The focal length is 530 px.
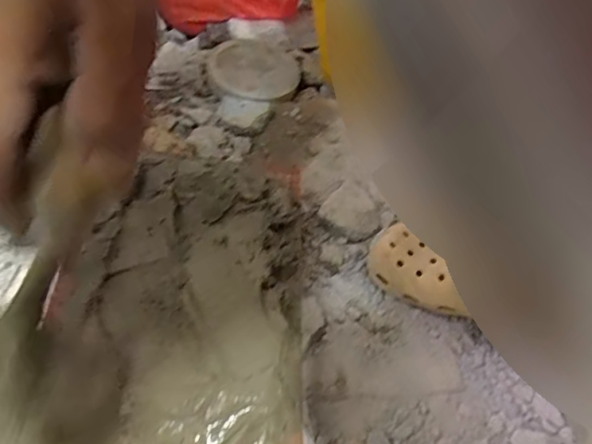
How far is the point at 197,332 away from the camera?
509 mm

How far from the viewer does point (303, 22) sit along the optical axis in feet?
3.345

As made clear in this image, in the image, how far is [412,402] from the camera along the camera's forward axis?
21.35 inches

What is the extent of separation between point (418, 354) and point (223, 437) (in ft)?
0.780

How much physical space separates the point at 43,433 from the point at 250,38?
879mm

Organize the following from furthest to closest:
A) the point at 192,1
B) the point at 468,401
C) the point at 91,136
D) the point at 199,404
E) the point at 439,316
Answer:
the point at 192,1, the point at 439,316, the point at 468,401, the point at 199,404, the point at 91,136

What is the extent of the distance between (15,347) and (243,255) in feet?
1.231

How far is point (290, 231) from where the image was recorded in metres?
0.616

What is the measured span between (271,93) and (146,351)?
53.6cm

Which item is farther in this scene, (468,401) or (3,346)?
(468,401)

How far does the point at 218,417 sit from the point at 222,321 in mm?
97

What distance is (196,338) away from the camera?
19.80 inches

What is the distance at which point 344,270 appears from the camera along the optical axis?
24.89 inches

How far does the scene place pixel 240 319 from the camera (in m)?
0.522

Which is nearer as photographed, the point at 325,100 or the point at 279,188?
the point at 279,188

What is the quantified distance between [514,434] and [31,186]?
0.504 m

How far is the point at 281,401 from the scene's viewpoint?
474 millimetres

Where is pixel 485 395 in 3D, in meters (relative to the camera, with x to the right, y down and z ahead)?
(0.198, 0.181, 0.548)

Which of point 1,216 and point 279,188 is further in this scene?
point 279,188

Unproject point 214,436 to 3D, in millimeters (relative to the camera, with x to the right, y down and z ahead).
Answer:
(-69, 181, 444)

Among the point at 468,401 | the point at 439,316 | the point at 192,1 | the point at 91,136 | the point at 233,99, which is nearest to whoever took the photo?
the point at 91,136

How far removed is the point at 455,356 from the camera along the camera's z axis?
0.578 meters

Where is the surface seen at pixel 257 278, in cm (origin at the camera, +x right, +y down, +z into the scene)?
(-4.1, 6.0, 55.4)
